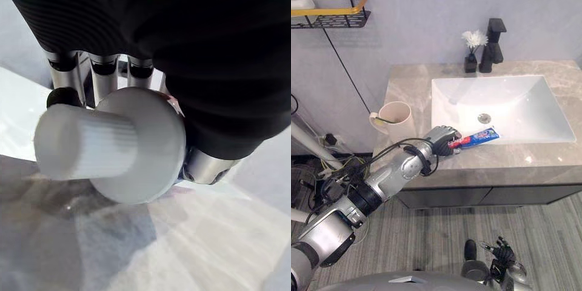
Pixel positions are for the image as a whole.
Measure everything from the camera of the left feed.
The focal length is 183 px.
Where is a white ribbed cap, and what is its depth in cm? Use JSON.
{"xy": [87, 152], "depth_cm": 6.0}
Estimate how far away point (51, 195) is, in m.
0.133
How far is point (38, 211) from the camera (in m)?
0.113
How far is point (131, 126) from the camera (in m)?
0.078
